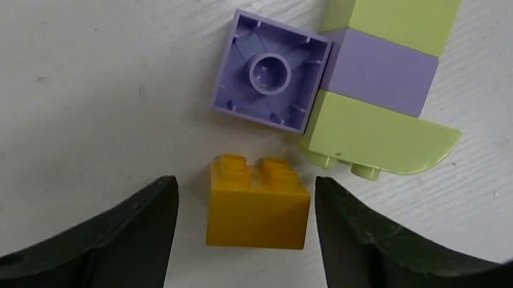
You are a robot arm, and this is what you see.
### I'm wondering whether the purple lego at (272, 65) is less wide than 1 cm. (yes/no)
No.

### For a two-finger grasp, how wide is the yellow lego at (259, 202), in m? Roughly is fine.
0.03 m.

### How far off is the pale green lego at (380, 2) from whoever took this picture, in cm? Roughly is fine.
12 cm.

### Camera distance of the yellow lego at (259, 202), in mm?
126 mm.

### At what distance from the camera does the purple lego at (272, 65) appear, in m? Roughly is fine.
0.13 m.

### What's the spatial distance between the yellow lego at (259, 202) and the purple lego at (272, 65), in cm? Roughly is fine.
4 cm.

